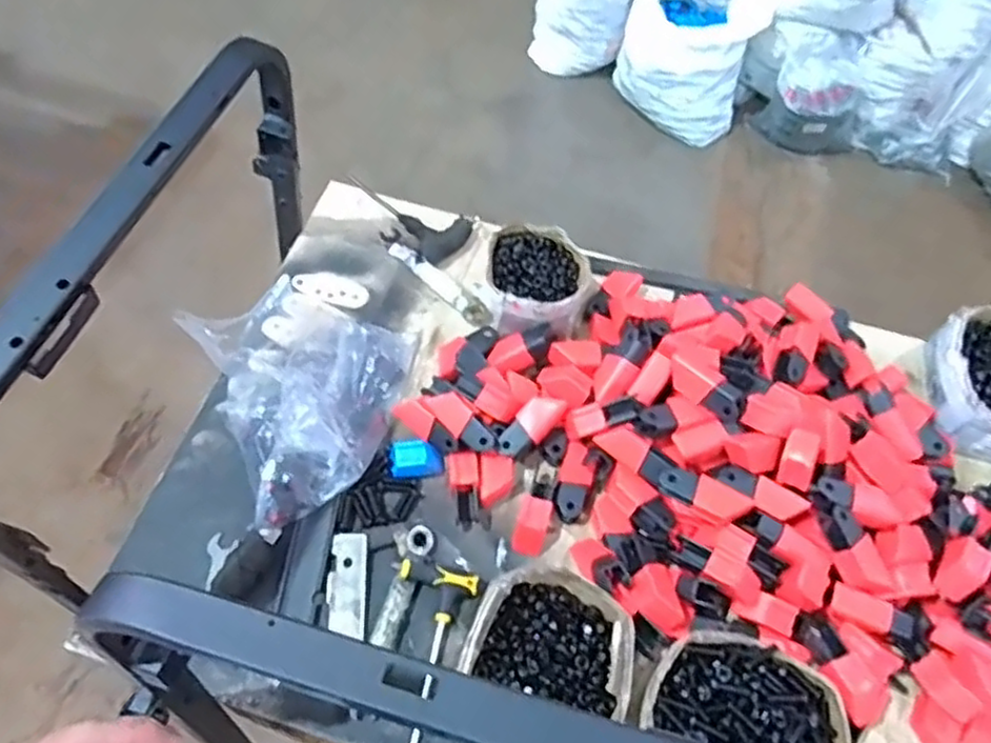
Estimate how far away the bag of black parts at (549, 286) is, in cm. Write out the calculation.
Edge pixels: (559, 228), (559, 335)
True size ≈ 12.4 cm
Apparent size = 335 - 228 = 107 px
Focal length ≈ 740 px
Depth = focal length · true size / apparent size = 740 · 12.4 / 107 = 85.8 cm
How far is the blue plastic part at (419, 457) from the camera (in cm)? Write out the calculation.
Edge pixels: (388, 459), (442, 459)
True size ≈ 5.6 cm
Apparent size = 442 - 388 = 54 px
Depth = focal length · true size / apparent size = 740 · 5.6 / 54 = 76.7 cm
